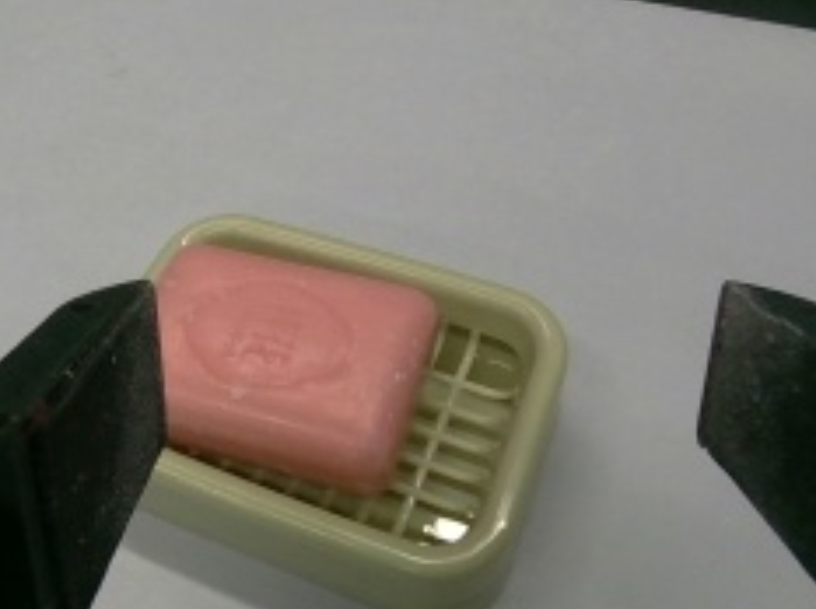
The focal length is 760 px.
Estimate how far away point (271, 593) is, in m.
0.197
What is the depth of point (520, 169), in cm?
28.5
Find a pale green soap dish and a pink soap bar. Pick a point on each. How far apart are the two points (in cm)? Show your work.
Pale green soap dish: pixel (411, 547), depth ≈ 17.0 cm
Pink soap bar: pixel (295, 344), depth ≈ 19.0 cm
Offset in the image plane ≈ 5.2 cm
Depth offset = 19.0 - 17.0 = 2.0 cm
Distance = √(offset in the image plane² + depth offset²) = √(5.2² + 2.0²) = 5.6 cm
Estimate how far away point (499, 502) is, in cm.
17.6
